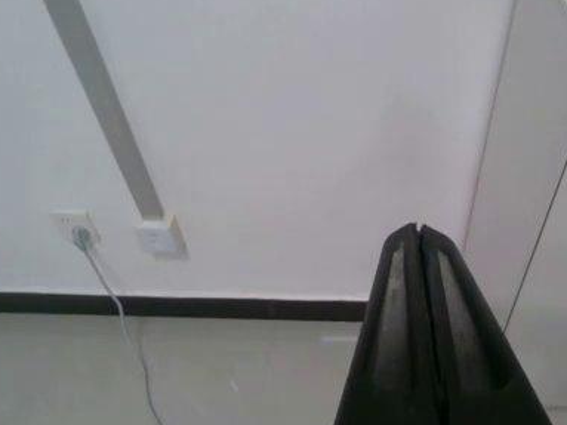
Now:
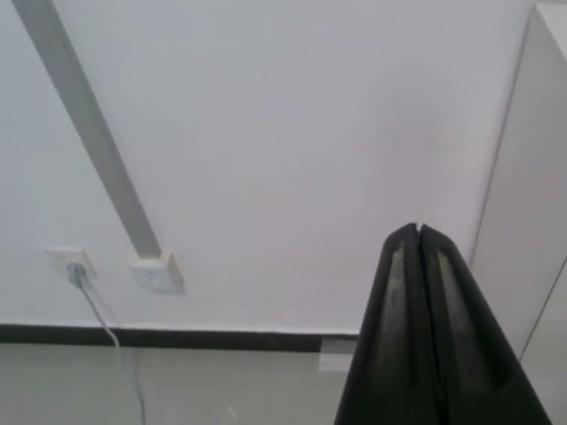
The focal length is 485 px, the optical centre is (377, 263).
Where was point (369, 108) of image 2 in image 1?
[367, 60]
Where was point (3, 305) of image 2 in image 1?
[9, 273]
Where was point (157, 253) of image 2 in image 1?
[160, 215]
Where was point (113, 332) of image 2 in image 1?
[118, 300]
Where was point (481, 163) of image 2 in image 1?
[477, 117]
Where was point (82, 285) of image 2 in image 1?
[86, 249]
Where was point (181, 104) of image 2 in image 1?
[184, 57]
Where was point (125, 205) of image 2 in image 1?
[129, 163]
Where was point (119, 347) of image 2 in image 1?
[123, 316]
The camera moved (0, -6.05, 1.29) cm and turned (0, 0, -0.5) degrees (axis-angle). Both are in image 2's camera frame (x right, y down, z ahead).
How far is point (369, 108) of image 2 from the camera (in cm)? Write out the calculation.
Match in image 1: (367, 60)
Lens distortion: small
Without the rotation = (367, 60) rotated by (0, 0, 0.5) degrees = (369, 60)
Shift in y = 60 - 108 = -48 px
Pixels from centre = 60 - 263 = -203 px
Depth = (focal length * move down - pixels from centre * move ahead) / shift = (485 * (-6.05) - (-203) * 1.29) / (-48) = (-2934.25 - (-261.87)) / (-48) = -2672.38 / (-48) = 55.7 cm
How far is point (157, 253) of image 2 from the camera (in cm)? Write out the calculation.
Match in image 1: (160, 215)
Lens distortion: small
Without the rotation = (160, 215) rotated by (0, 0, 0.5) degrees = (160, 213)
Shift in y = 213 - 253 = -40 px
Pixels from centre = 213 - 263 = -50 px
Depth = (focal length * move down - pixels from centre * move ahead) / shift = (485 * (-6.05) - (-50) * 1.29) / (-40) = (-2934.25 - (-64.5)) / (-40) = -2869.75 / (-40) = 71.7 cm
